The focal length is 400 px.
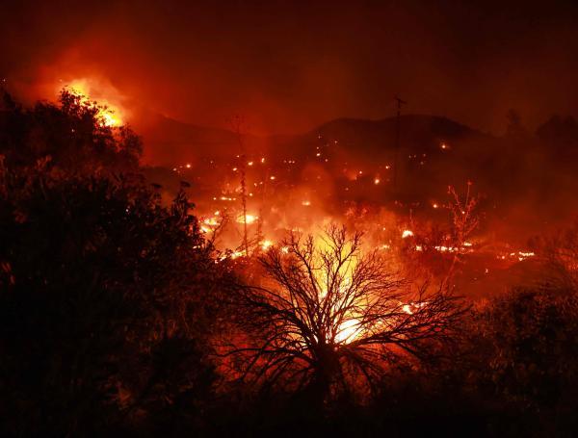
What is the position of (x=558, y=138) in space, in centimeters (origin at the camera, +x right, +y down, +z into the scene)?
(3156, -949, 4631)

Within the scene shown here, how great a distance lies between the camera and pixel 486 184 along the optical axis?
145ft

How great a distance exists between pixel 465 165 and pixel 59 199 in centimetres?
5242

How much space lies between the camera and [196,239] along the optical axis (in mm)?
8992

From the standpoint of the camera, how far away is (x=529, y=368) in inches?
436

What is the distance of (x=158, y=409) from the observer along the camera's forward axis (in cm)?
553

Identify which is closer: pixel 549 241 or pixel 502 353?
pixel 502 353

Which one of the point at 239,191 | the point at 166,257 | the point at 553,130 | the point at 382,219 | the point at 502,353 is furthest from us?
the point at 553,130

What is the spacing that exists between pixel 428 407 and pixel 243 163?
60.3 feet

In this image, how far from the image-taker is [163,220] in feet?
26.3

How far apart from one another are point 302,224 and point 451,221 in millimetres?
11978

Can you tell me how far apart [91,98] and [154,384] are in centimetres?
1727

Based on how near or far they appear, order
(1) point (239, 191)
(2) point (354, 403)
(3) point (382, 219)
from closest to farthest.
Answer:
(2) point (354, 403)
(3) point (382, 219)
(1) point (239, 191)

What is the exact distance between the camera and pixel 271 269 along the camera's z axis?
10664 millimetres

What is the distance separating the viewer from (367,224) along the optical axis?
27.3 meters

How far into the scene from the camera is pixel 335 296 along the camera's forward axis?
1043 centimetres

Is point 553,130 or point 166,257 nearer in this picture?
point 166,257

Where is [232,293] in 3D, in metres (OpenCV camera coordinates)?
(-1.41, 1.86, 9.89)

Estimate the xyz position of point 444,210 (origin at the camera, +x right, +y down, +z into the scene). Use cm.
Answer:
(1483, -83, 3766)

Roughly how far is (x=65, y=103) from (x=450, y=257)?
21839mm

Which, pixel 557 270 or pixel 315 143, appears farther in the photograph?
pixel 315 143

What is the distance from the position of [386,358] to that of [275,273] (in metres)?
3.58

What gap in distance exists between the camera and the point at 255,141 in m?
48.8
